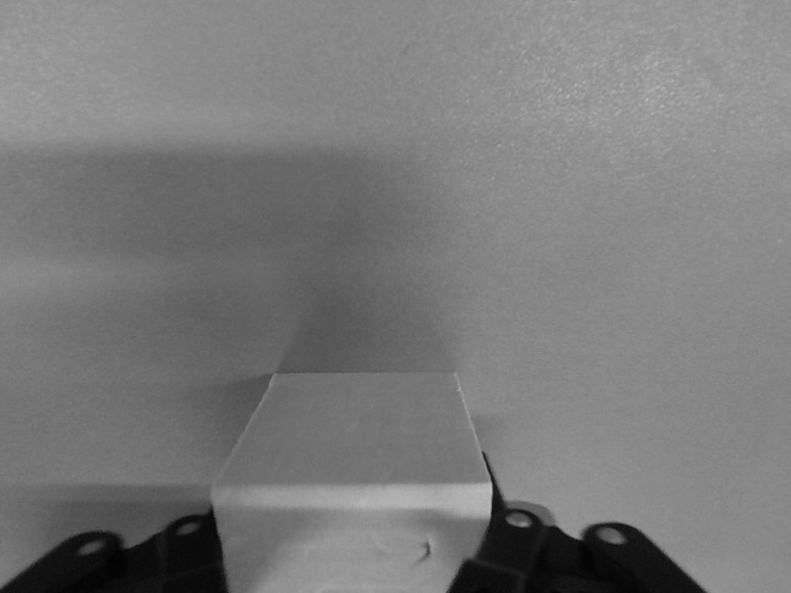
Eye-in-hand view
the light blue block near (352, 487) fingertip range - 0.063m.
